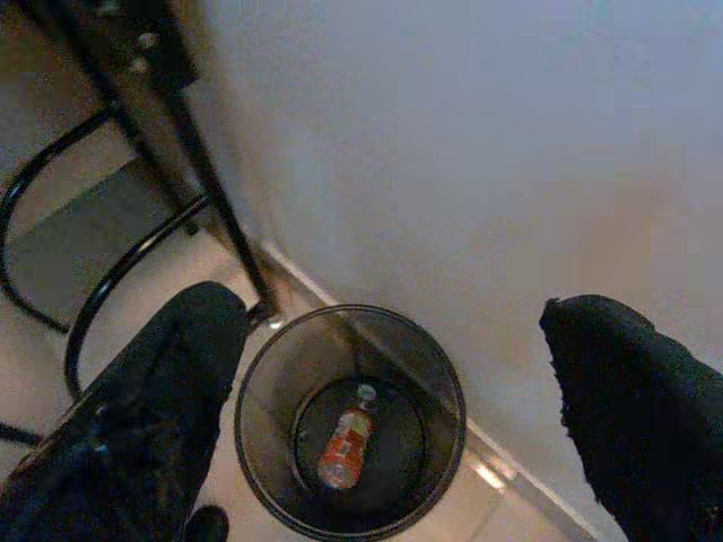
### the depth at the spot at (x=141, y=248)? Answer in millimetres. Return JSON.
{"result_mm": 503}

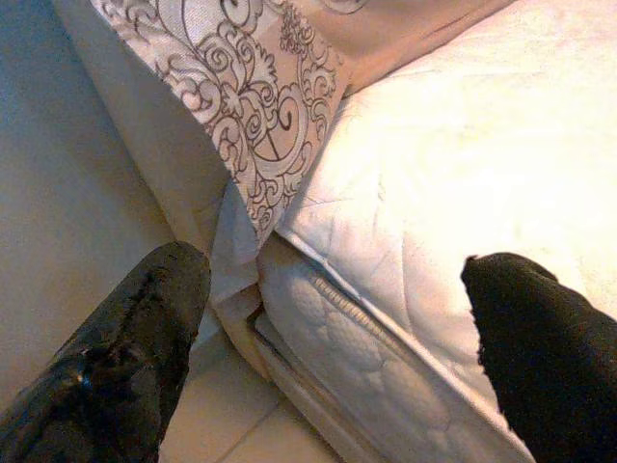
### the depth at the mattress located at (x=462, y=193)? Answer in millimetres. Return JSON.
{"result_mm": 337}

